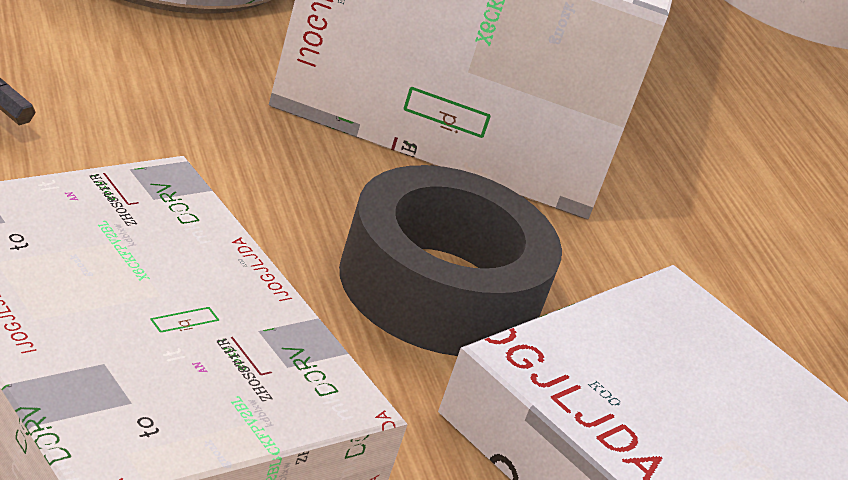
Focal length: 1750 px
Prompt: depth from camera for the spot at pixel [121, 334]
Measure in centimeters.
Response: ~33.3 centimeters

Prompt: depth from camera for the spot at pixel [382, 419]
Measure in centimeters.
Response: ~33.3 centimeters

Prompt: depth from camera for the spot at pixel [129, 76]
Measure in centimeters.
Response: ~46.3 centimeters

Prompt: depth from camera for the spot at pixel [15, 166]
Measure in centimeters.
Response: ~41.6 centimeters

